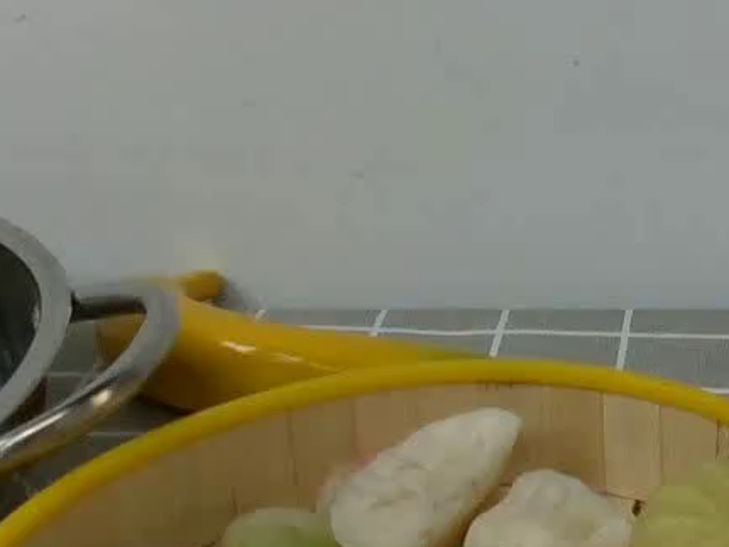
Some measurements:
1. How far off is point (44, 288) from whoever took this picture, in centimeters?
About 46.0 cm
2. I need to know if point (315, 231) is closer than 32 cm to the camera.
No
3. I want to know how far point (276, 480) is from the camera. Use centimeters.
About 41.1 cm
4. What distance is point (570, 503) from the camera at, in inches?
About 14.4 in
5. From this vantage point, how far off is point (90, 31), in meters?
About 0.579 m
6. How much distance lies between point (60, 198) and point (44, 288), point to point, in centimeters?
About 15.9 cm
